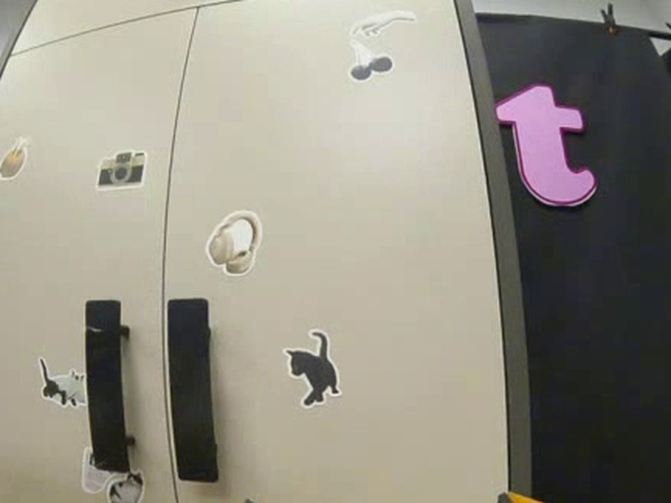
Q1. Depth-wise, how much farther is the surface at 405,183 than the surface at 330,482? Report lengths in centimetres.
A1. 4.9

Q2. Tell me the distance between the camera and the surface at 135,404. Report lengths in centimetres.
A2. 33.2

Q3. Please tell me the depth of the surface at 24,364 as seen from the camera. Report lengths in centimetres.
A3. 34.8

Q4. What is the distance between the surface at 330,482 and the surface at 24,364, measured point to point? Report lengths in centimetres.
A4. 27.4

